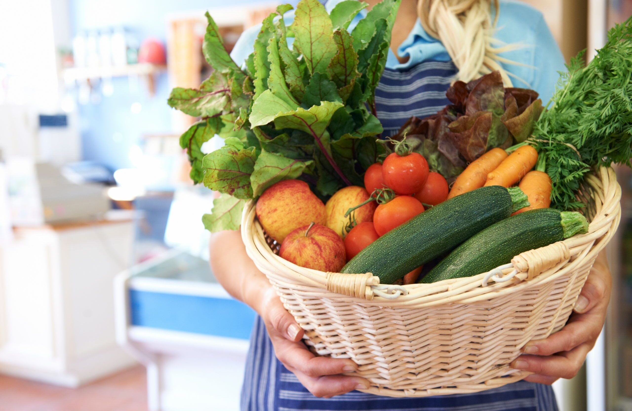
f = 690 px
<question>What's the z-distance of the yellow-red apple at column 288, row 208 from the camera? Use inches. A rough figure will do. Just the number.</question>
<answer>29</answer>
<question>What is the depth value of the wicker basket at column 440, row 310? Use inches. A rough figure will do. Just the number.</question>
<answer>25</answer>
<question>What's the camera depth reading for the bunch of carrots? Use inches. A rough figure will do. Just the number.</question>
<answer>29</answer>
